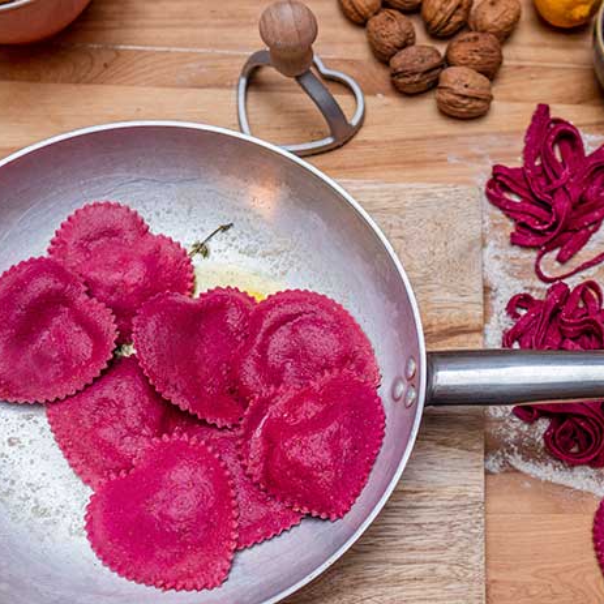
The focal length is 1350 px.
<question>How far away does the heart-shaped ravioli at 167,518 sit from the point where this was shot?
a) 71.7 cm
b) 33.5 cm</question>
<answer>a) 71.7 cm</answer>
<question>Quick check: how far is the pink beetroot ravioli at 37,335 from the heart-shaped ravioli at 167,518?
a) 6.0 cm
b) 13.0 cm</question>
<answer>b) 13.0 cm</answer>
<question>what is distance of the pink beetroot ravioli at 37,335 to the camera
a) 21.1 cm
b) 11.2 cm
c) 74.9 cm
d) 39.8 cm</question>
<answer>c) 74.9 cm</answer>
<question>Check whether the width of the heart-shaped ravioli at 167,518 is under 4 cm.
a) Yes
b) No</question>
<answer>b) No</answer>
